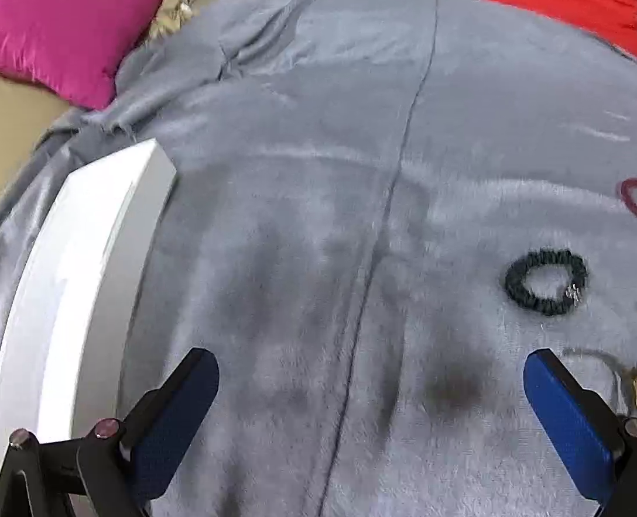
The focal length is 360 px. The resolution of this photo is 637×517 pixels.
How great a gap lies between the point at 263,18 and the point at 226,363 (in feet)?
1.754

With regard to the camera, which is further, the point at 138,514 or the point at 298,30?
the point at 298,30

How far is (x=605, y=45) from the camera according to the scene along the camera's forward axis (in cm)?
42.5

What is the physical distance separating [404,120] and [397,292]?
7.91 inches

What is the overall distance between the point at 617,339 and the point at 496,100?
0.294 m

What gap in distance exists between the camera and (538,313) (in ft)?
0.611

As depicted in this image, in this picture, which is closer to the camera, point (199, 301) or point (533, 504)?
point (533, 504)

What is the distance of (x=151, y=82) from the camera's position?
1.468 ft

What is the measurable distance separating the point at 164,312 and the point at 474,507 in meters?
0.224

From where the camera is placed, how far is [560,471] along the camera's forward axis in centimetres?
13.0

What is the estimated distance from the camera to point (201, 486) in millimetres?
163

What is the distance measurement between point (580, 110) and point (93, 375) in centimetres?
51.7

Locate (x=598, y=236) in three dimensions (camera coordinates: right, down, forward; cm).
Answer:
(20.4, -1.5, 20.6)

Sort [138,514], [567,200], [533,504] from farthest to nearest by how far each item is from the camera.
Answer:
1. [567,200]
2. [533,504]
3. [138,514]

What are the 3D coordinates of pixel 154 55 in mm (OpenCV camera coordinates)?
(-271, -313, 464)

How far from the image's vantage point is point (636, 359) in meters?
0.149

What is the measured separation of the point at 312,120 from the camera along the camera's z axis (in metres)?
0.350

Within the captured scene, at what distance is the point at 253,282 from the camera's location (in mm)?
236

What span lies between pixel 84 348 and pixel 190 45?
483mm

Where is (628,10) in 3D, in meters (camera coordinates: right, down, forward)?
(0.642, -0.542, 0.409)

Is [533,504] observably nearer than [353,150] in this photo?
Yes

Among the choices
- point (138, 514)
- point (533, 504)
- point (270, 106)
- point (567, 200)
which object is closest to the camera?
point (138, 514)

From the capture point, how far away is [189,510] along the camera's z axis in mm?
155
